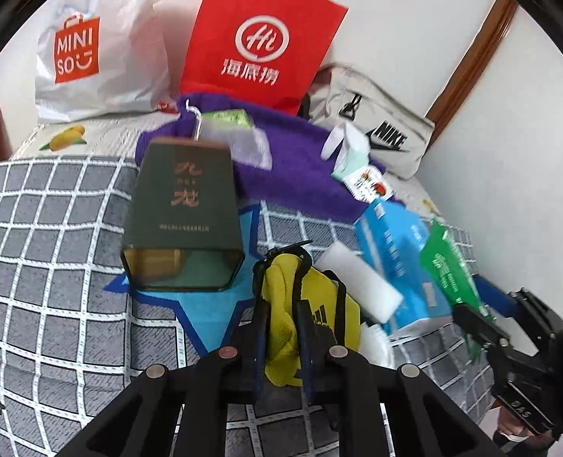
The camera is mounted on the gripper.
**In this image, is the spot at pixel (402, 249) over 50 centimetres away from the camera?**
No.

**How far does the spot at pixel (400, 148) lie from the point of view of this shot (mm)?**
462 millimetres.

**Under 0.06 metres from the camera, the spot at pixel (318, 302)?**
No.

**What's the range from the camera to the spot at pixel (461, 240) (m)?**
0.433 metres.

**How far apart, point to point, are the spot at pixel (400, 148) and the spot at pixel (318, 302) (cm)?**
46.5 centimetres.

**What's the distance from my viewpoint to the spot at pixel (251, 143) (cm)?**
30.3 centimetres.

